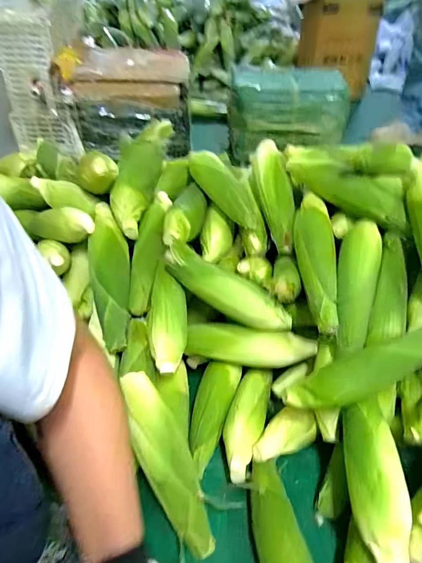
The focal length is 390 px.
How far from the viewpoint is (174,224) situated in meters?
0.647

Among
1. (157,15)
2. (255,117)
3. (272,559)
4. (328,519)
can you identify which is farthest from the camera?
(157,15)

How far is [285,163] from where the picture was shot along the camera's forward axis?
0.724m

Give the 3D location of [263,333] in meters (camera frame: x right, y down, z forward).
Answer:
(0.090, 0.091, 0.627)

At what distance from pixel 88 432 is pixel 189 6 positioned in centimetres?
240.0

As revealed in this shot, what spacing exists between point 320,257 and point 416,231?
151 millimetres

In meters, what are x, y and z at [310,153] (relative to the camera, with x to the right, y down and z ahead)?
(0.183, -0.220, 0.727)

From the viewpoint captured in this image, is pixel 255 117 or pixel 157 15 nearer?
pixel 255 117

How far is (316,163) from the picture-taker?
0.688 meters

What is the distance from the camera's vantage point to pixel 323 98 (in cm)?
140.2

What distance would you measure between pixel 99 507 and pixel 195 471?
243 mm

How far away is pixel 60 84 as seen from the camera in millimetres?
1184

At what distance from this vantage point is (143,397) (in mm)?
552

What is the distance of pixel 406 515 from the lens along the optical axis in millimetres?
401

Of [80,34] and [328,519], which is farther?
[80,34]

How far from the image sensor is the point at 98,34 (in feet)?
6.697

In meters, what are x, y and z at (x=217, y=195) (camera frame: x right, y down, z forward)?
(0.017, -0.146, 0.734)

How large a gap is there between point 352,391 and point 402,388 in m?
0.112

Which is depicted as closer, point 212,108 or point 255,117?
point 255,117

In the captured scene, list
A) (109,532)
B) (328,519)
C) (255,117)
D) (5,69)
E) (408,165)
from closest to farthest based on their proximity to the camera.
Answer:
(109,532) < (328,519) < (408,165) < (5,69) < (255,117)

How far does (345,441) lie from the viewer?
51.1cm

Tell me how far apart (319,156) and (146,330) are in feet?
1.375

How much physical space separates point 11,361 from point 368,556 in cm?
46.7
